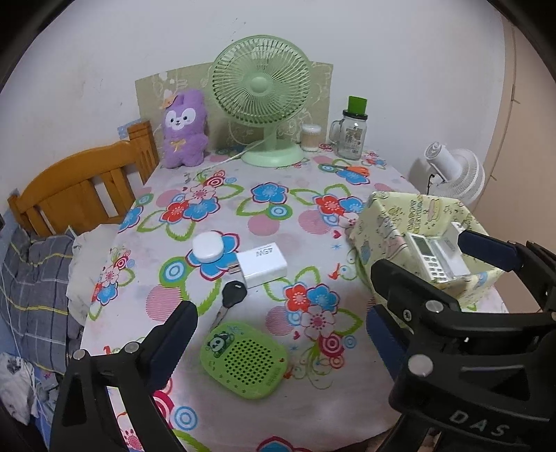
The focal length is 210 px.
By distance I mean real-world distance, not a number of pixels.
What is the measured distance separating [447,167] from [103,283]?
3.385 ft

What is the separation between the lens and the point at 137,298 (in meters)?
0.24

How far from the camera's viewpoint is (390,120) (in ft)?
2.02

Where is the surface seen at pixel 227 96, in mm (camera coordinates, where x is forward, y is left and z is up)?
(354, 110, 302)

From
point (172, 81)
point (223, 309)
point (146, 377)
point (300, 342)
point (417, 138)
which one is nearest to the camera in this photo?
point (146, 377)

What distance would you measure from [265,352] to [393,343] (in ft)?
0.53

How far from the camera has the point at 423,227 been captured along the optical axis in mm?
293

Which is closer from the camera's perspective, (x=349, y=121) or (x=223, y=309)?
(x=223, y=309)

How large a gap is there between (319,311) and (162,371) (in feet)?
0.67

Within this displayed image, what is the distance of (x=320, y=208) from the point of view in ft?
1.26

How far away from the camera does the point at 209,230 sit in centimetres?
34.0

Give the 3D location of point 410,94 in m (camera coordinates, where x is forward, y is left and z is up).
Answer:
(0.537, -0.483, 0.550)

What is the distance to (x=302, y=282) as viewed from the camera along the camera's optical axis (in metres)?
0.27

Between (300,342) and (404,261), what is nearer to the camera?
(404,261)

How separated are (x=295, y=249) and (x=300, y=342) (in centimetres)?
14.0

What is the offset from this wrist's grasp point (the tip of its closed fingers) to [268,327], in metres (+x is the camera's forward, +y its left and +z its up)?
(0.100, 0.013, -0.061)

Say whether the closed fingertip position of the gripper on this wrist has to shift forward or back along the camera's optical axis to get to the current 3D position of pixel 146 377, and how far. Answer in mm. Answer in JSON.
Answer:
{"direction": "back", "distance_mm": 74}

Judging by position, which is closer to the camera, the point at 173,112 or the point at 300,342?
the point at 300,342

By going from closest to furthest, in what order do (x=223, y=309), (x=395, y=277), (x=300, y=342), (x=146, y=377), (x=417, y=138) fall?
(x=146, y=377)
(x=395, y=277)
(x=300, y=342)
(x=223, y=309)
(x=417, y=138)

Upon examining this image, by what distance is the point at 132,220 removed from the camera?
14.18 inches

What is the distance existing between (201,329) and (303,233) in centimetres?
20.8

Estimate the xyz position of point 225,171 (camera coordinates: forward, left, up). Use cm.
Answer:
(48.8, 13.5, 17.3)

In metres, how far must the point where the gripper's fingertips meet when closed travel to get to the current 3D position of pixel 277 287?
0.14

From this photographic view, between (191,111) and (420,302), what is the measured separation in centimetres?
60.1

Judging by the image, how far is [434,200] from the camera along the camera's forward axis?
0.26 meters

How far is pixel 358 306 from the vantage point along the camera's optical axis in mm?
247

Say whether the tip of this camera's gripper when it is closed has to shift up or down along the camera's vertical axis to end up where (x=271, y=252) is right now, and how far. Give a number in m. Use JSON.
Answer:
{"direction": "up", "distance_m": 0.023}
